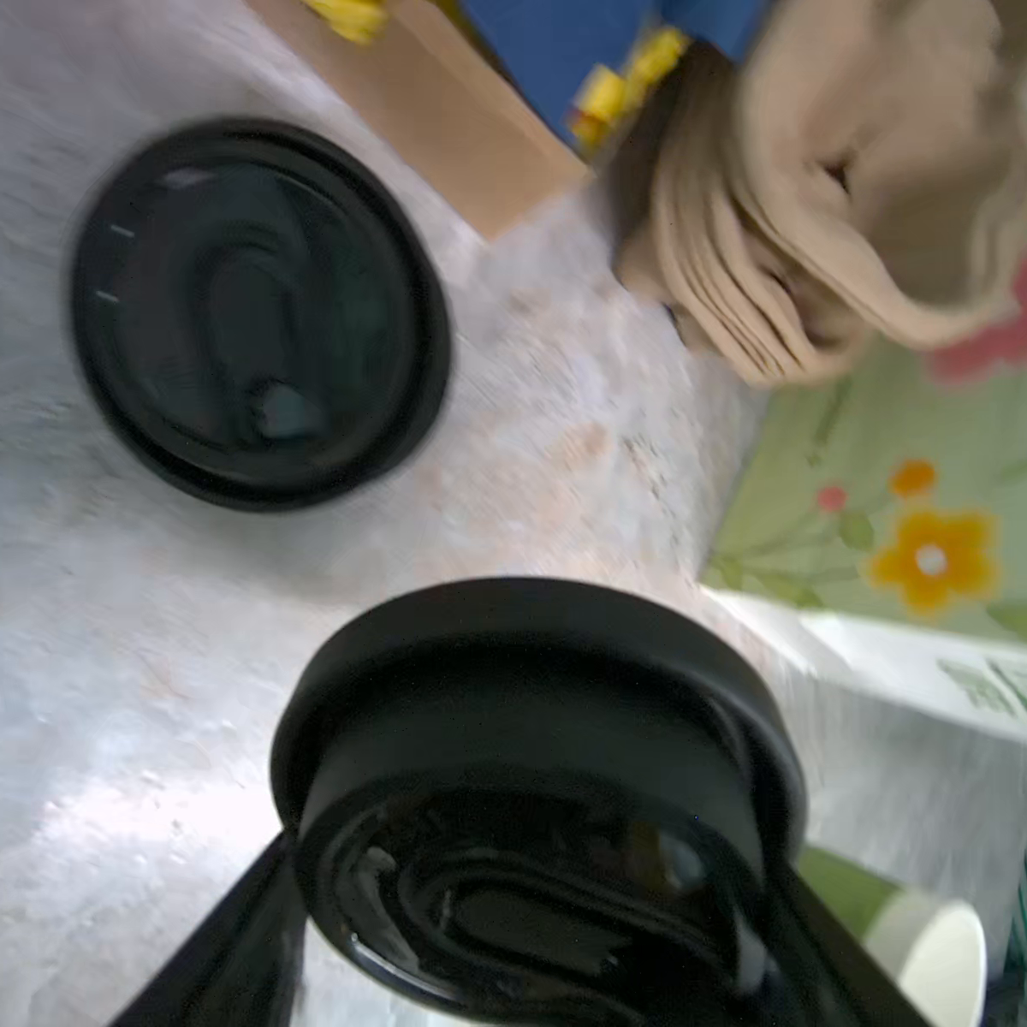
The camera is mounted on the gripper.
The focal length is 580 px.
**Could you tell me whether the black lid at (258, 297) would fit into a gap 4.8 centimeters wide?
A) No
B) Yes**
A)

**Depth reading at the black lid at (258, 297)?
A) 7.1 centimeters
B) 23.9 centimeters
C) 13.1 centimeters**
C)

